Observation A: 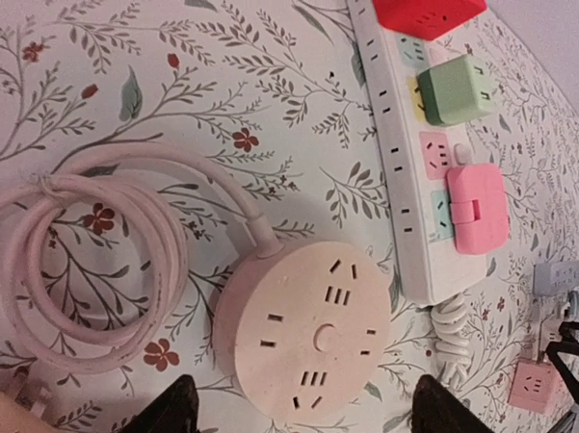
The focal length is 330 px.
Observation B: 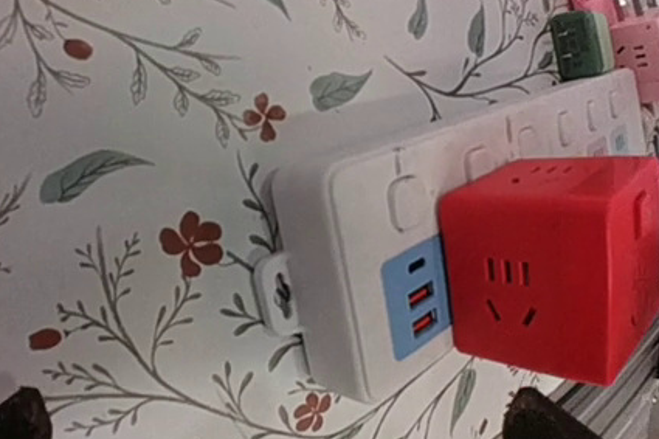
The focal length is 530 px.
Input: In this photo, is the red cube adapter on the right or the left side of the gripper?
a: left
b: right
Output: b
